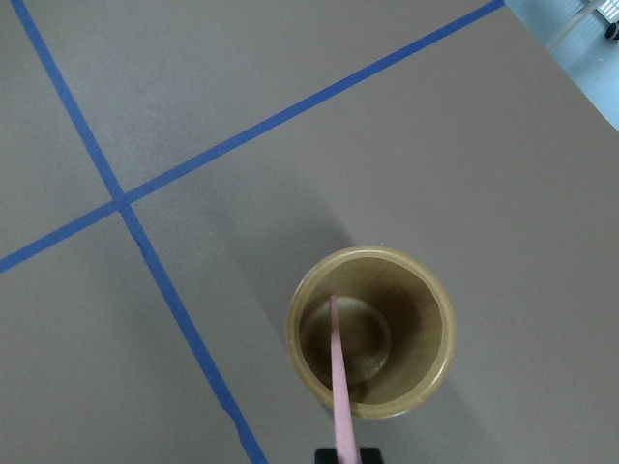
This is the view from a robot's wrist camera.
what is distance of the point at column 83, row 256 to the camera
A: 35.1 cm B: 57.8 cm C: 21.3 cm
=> A
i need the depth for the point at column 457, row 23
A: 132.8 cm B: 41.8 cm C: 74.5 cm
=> B
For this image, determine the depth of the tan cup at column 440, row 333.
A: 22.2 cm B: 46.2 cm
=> A
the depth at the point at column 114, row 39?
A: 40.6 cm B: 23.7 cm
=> A
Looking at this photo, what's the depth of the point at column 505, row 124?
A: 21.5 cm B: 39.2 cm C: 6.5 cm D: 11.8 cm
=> B
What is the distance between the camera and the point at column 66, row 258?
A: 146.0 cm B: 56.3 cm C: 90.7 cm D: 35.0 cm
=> D
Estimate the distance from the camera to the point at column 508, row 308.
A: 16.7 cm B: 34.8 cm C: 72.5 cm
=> B
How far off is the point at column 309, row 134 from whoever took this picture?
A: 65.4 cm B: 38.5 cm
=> B
